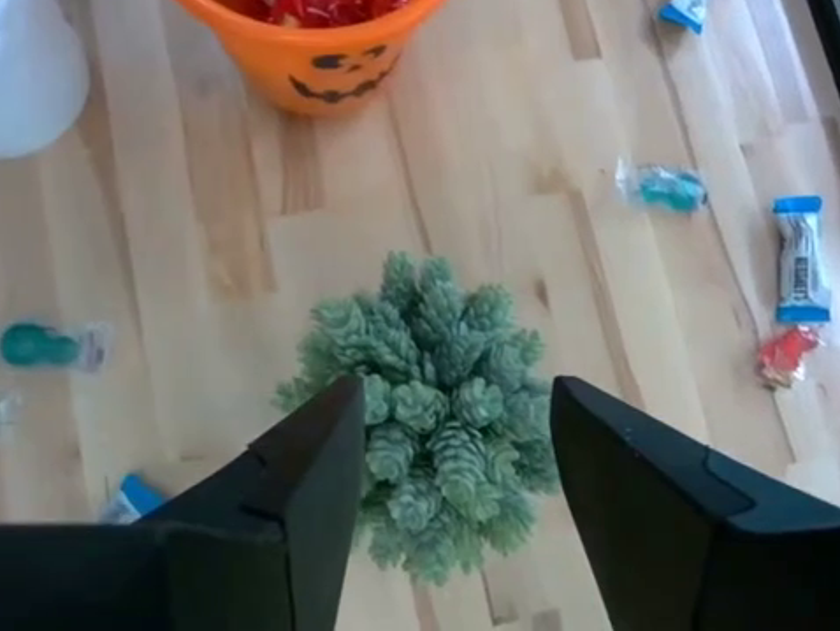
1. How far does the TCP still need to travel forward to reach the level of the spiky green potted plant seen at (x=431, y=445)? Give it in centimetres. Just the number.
10.6
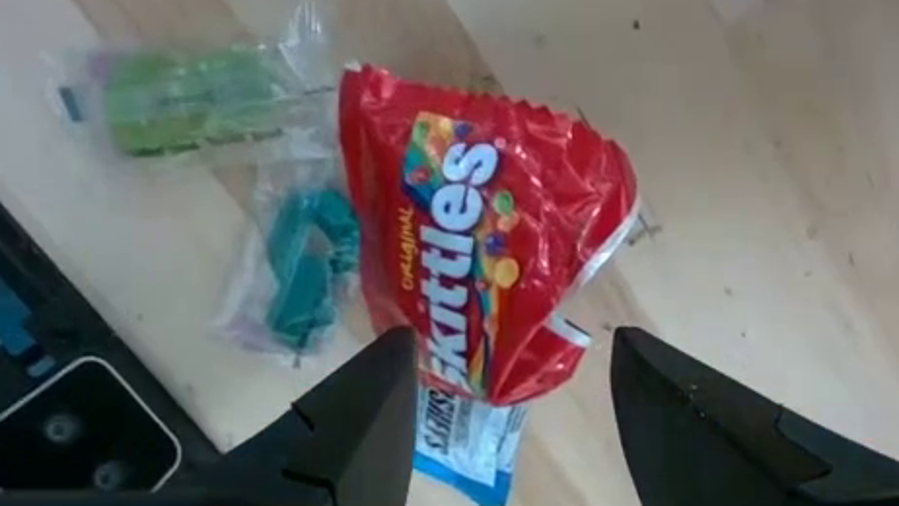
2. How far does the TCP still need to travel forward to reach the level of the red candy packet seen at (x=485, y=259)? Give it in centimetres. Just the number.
1.9
